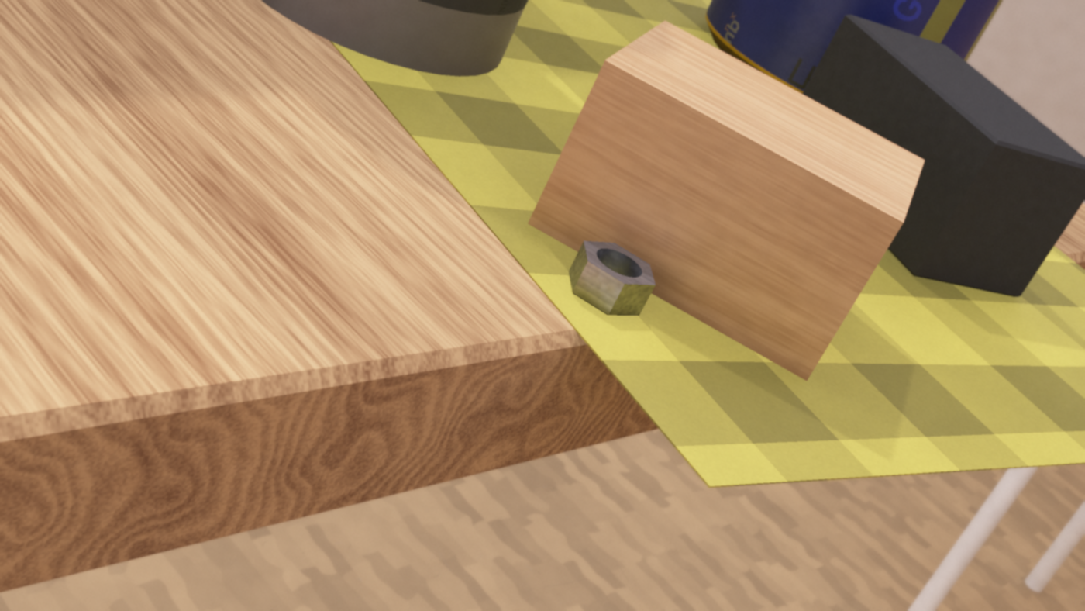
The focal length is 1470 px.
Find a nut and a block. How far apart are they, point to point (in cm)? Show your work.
Nut: pixel (611, 278), depth ≈ 24.9 cm
Block: pixel (730, 193), depth ≈ 25.5 cm
Offset in the image plane ≈ 2.6 cm
Depth offset = 25.5 - 24.9 = 0.6 cm
Straight-line distance = √(offset in the image plane² + depth offset²) = √(2.6² + 0.6²) = 2.7 cm
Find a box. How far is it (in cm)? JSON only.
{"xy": [969, 150], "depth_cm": 32.2}
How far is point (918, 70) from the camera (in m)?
0.342
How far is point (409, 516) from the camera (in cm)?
173.8
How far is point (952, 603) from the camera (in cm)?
209.0
